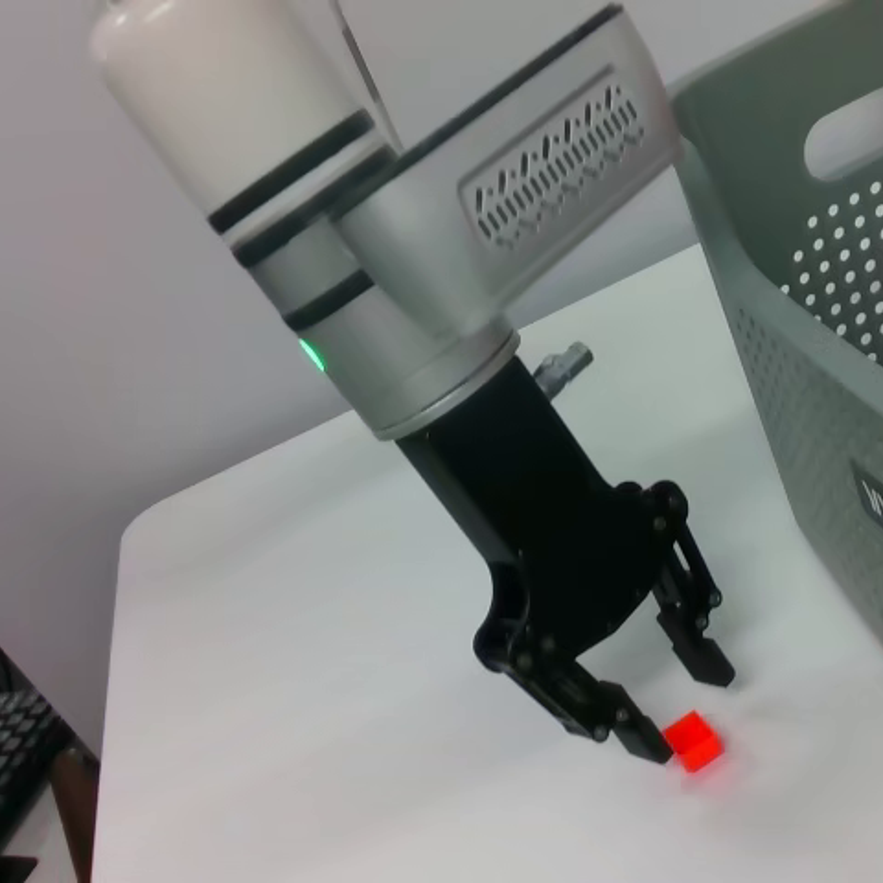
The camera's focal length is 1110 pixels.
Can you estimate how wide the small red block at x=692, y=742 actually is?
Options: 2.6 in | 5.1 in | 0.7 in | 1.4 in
0.7 in
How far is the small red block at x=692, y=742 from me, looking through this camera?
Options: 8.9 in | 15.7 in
15.7 in
